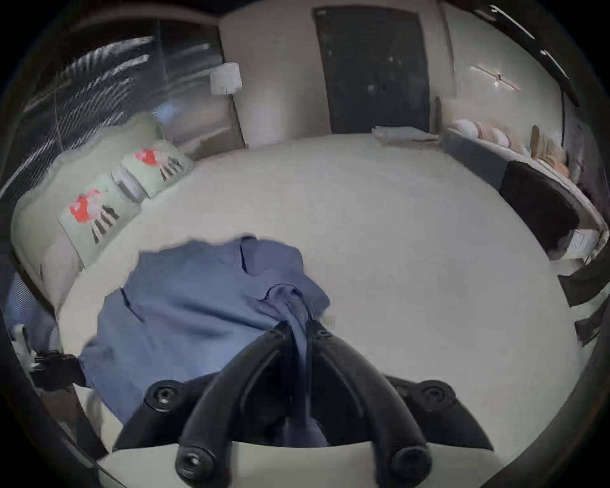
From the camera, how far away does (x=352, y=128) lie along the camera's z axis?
2.147 metres

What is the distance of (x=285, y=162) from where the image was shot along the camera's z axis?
2.510ft

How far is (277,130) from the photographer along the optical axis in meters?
2.298

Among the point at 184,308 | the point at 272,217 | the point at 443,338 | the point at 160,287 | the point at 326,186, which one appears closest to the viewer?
the point at 443,338

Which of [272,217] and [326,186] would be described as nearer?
[272,217]

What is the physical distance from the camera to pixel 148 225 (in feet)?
1.931

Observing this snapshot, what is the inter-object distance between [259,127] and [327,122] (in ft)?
3.285

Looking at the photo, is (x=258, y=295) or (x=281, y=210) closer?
(x=258, y=295)

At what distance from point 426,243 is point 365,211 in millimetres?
144

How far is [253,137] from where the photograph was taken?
7.853 feet

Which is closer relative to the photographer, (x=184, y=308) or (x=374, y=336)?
(x=374, y=336)

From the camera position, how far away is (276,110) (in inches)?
82.29

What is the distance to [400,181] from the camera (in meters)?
0.450

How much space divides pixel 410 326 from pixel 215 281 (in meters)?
0.266

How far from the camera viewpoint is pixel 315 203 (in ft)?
1.366

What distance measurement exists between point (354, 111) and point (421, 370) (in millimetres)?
2748

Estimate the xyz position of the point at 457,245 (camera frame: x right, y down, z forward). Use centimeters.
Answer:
(26.3, 0.2, 24.1)

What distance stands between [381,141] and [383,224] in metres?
0.720

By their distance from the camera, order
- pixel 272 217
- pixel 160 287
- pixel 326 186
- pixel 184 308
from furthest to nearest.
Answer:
pixel 326 186 > pixel 272 217 > pixel 160 287 > pixel 184 308

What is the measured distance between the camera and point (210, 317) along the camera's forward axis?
192 mm

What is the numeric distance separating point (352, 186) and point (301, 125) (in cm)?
234.7

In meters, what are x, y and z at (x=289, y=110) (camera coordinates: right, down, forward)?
(-0.225, -1.890, 2.086)

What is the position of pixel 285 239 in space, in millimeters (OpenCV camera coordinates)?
(-37, -11, 332)
